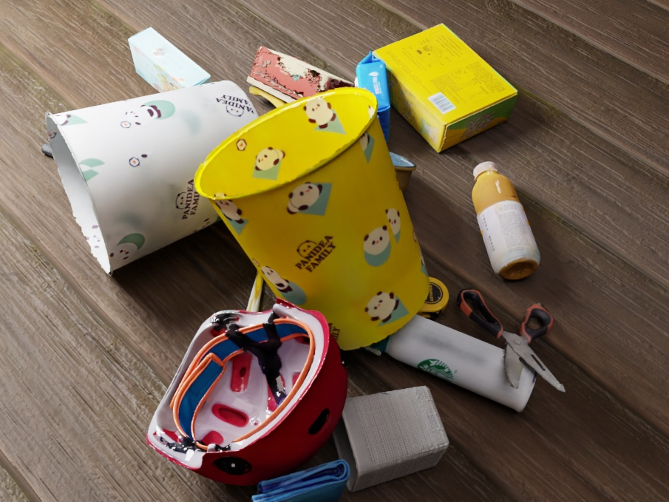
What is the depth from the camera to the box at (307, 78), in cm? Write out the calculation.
Opposite edges: (260, 46), (353, 86)
Actual size across the line of sight ≈ 16.5 cm
Size in pixels = √((353 - 260)² + (86 - 46)²) = 101 px
Focal length ≈ 680 px
Depth = focal length × actual size / size in pixels = 680 × 16.5 / 101 = 111.1 cm
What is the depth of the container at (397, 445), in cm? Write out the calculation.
Opposite edges: (336, 450), (440, 418)
Actual size across the line of sight ≈ 12.8 cm
Size in pixels = √((440 - 336)² + (450 - 418)²) = 109 px
Depth = focal length × actual size / size in pixels = 680 × 12.8 / 109 = 79.9 cm
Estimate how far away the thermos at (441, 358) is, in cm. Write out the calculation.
Opposite edges: (388, 336), (531, 394)
Actual size across the line of sight ≈ 19.8 cm
Size in pixels = √((531 - 388)² + (394 - 336)²) = 154 px
Depth = focal length × actual size / size in pixels = 680 × 19.8 / 154 = 87.4 cm
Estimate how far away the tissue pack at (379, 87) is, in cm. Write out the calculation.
Opposite edges: (376, 57), (387, 141)
Actual size across the line of sight ≈ 13.9 cm
Size in pixels = √((387 - 376)² + (141 - 57)²) = 85 px
Depth = focal length × actual size / size in pixels = 680 × 13.9 / 85 = 111.2 cm
